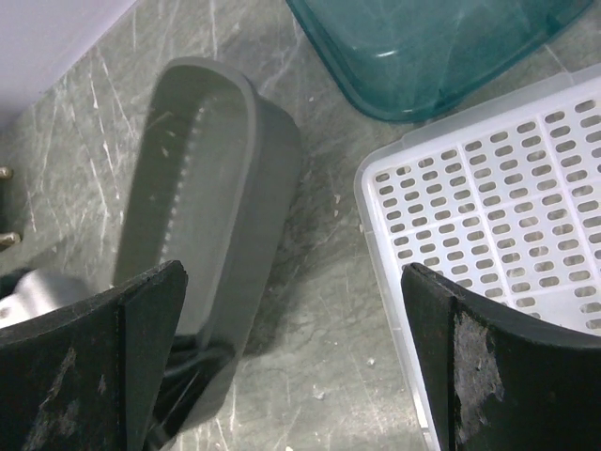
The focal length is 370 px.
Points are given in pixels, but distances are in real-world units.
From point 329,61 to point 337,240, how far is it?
19.2cm

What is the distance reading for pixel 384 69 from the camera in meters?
0.372

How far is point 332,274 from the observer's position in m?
0.392

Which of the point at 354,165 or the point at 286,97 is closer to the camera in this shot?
the point at 354,165

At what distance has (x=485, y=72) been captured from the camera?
32.9 centimetres

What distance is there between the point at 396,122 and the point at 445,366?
0.976 ft

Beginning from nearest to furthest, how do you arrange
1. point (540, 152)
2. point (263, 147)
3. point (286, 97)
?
point (540, 152) → point (263, 147) → point (286, 97)

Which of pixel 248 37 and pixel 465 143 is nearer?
pixel 465 143

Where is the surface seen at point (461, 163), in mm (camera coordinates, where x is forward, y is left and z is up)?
(243, -102, 39)

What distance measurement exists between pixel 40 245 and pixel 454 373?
736mm

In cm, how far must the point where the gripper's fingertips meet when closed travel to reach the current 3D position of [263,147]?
13.6

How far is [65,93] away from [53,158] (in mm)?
111

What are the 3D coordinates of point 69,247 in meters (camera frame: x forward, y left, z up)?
(0.599, 0.389, -0.040)

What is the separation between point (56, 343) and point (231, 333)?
25.1cm

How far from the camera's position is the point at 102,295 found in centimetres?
10.2

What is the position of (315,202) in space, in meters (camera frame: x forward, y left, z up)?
(0.403, -0.009, 0.022)

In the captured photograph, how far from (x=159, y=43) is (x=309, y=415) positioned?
0.522 m

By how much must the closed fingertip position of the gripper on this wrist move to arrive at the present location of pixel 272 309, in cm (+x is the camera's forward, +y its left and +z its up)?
(27.5, 3.7, -8.3)

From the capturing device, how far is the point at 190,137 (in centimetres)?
43.6

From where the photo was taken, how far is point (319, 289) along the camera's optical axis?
0.399 m

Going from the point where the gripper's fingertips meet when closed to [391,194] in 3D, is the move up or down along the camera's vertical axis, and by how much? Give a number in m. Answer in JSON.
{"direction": "up", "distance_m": 0.037}

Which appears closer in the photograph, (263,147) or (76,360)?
(76,360)

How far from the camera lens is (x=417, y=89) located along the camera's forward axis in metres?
0.357

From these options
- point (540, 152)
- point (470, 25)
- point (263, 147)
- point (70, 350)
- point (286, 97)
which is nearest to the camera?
point (70, 350)

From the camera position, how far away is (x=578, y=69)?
299mm

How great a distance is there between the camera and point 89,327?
0.263 ft

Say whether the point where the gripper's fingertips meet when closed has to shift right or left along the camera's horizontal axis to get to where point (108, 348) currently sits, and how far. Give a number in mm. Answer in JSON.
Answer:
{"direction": "left", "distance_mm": 45}
